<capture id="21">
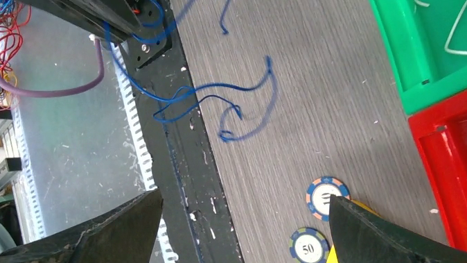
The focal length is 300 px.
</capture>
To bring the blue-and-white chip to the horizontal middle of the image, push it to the left.
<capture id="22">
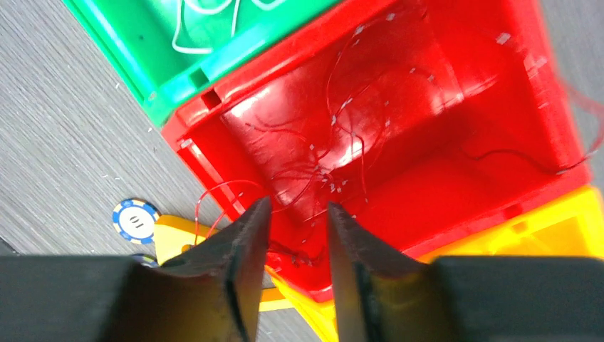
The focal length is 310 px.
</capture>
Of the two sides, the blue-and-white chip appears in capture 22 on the left.
